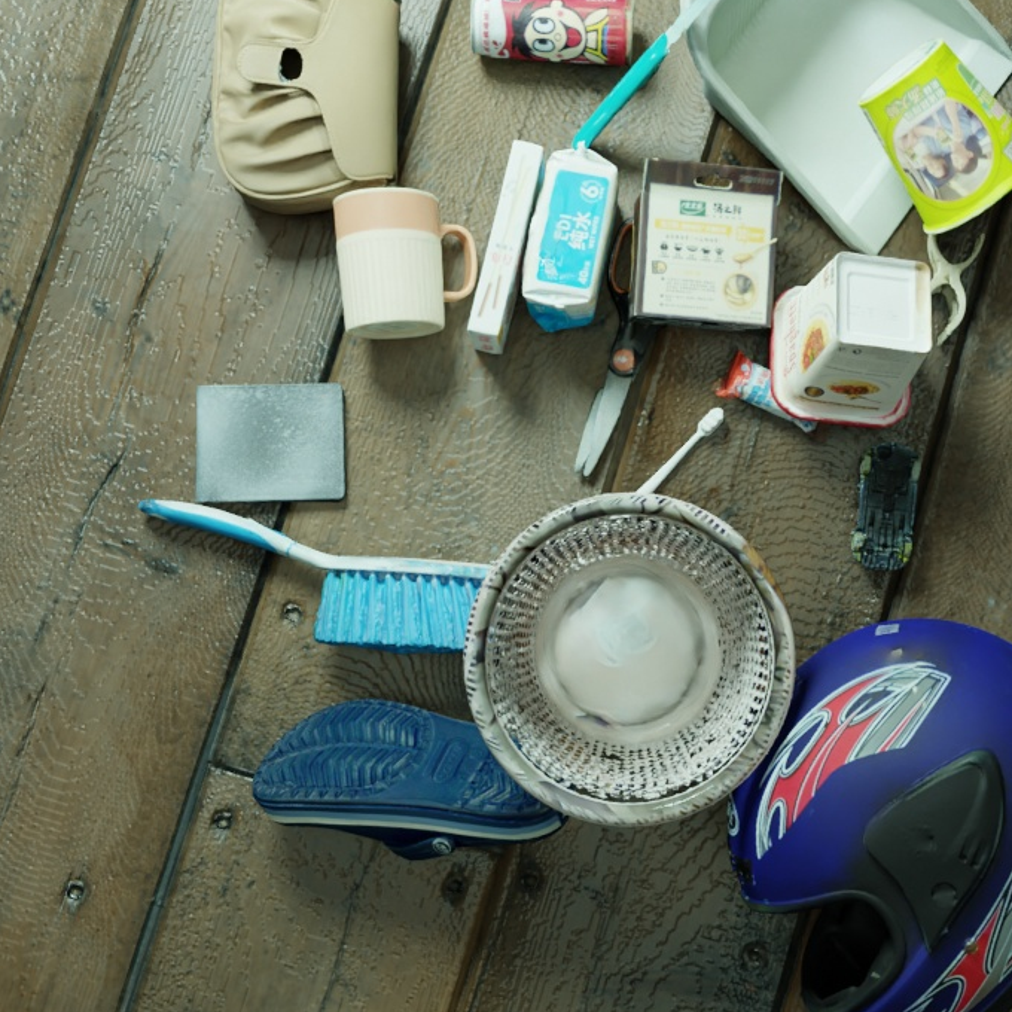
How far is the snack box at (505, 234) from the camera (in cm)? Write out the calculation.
Opposite edges: (528, 142), (482, 352)
Actual span across the line of sight ~ 17.3 cm
Apparent span = sqrt((528 - 482)**2 + (352 - 142)**2) = 215 px
Focal length ~ 1370 px
Depth = focal length * actual span / apparent span = 1370 * 17.3 / 215 = 110.2 cm
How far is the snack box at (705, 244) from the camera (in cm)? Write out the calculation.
Opposite edges: (705, 162), (705, 325)
Actual span across the line of sight ~ 13.1 cm
Apparent span = 325 - 162 = 163 px
Depth = focal length * actual span / apparent span = 1370 * 13.1 / 163 = 110.1 cm
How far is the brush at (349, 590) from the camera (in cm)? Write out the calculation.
Opposite edges: (137, 503), (485, 577)
Actual span across the line of sight ~ 28.4 cm
Apparent span = sqrt((485 - 137)**2 + (577 - 503)**2) = 356 px
Depth = focal length * actual span / apparent span = 1370 * 28.4 / 356 = 109.3 cm
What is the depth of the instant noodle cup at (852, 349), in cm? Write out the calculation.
Opposite edges: (850, 252), (850, 424)
Actual span across the line of sight ~ 13.5 cm
Apparent span = 424 - 252 = 172 px
Depth = focal length * actual span / apparent span = 1370 * 13.5 / 172 = 107.5 cm
